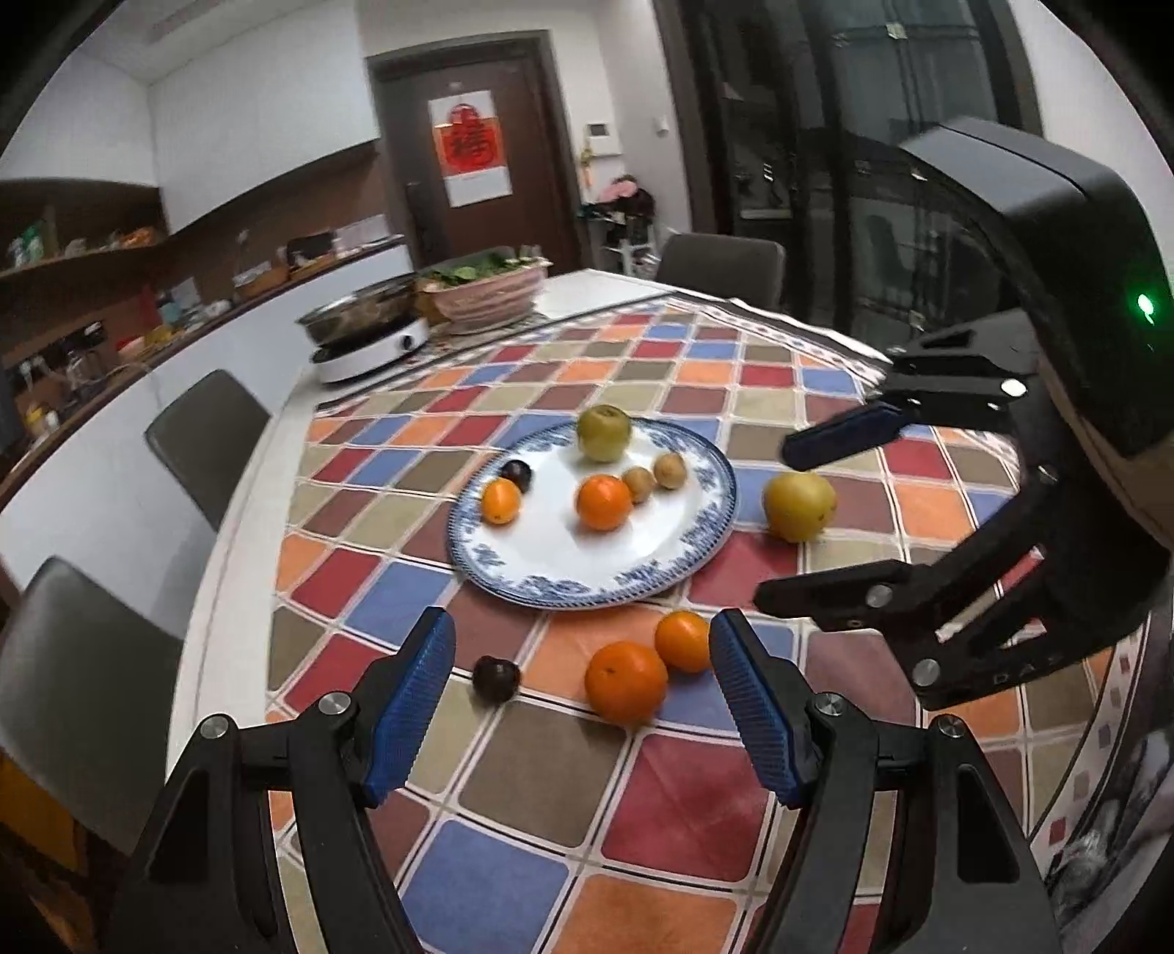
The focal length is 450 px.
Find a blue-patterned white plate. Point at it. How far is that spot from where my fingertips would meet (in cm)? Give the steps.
Where the fingertips would meet: pixel (581, 616), depth ≈ 13.1 cm
Blue-patterned white plate: pixel (540, 561), depth ≈ 30.2 cm
Forward = object depth − fingertip depth = 30.2 − 13.1 = 17.1 cm
Right of the fingertips ≈ -2.8 cm
Down from the fingertips ≈ 0.8 cm
Straight-line distance = √(forward² + right² + down²) = √(17.1² + (-2.8)² + 0.8²) = 17.3 cm
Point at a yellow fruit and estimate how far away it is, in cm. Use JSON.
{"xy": [797, 501], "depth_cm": 25.4}
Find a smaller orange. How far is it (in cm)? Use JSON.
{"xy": [682, 634], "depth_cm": 21.4}
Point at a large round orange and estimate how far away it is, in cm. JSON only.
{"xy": [625, 680], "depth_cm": 19.4}
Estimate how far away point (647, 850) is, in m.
0.15
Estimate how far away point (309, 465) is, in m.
0.50
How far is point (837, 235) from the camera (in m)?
1.17
